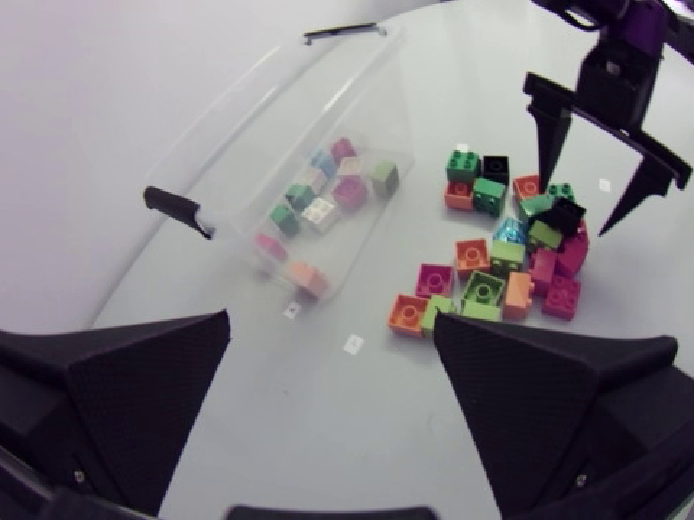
**Question:** Depth reading at the spot at (388, 81)?
**Answer:** 29 cm

**Question:** Tell me how far into the scene the spot at (175, 491) sits, measured from the camera.
**Answer:** 27 cm

**Question:** Quick one: depth of the container seen at (178, 210)?
**Answer:** 22 cm

**Question:** Can you see whether the spot at (430, 470) or the spot at (86, 28) is farther from the camera?
**Answer:** The spot at (86, 28)

**Question:** Does the spot at (380, 246) lie farther from the camera than the spot at (307, 181)? (yes/no)
**Answer:** Yes

**Question:** Distance of the spot at (57, 174) from the lens?
**Answer:** 36 cm

